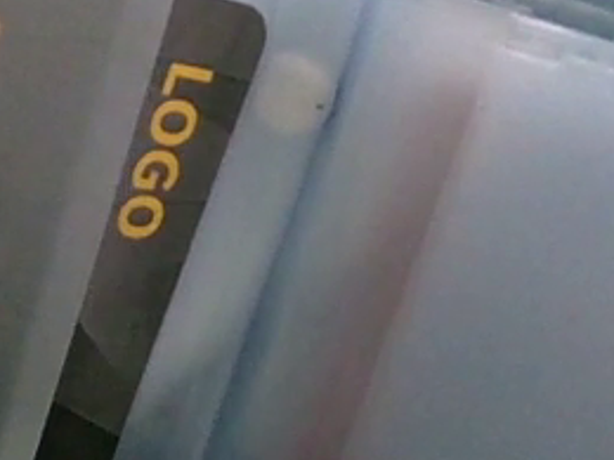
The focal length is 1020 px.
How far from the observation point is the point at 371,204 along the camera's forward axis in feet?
0.276

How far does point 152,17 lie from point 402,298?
3.0cm

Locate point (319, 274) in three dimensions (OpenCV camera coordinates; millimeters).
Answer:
(1, 4, 87)

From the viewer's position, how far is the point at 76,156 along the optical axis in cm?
8.0

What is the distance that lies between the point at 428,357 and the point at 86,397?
1.17 inches

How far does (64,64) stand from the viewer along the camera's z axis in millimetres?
77

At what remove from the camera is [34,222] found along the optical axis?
81 millimetres

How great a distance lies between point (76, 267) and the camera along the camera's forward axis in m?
0.083

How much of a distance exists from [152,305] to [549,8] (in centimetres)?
4.0

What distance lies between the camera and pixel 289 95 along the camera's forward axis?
0.272 ft

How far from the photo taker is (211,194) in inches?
3.33

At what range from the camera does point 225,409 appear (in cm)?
9.2

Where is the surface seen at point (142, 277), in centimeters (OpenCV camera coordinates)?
(-1.4, 0.4, 8.6)

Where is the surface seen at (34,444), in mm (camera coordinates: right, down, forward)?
(-24, 19, 88)

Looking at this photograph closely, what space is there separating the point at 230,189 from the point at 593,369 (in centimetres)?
3.1

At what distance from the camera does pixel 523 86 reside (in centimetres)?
7.8

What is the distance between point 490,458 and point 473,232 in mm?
18
